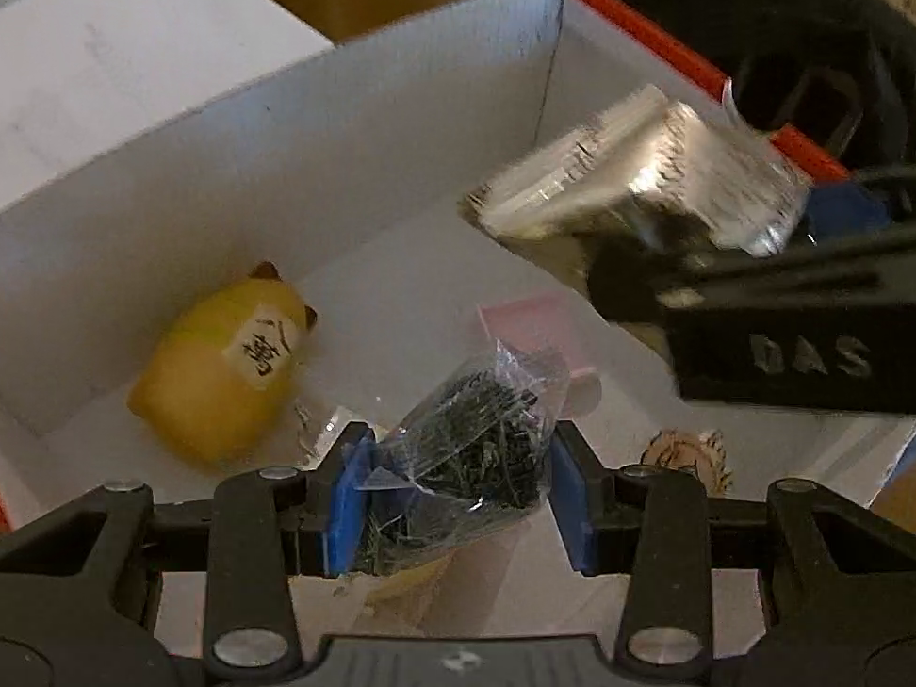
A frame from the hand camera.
Q: Ignore everything else; how wide is the yellow plush toy? Measure in inches.
A: 1.9
Q: Q: distance between the cardboard box seen at (337, 168) and the yellow plush toy seen at (212, 389)? Measure in inches.
A: 3.9
Q: Who's farther from the camera here, the cardboard box seen at (337, 168) or the yellow plush toy?
A: cardboard box
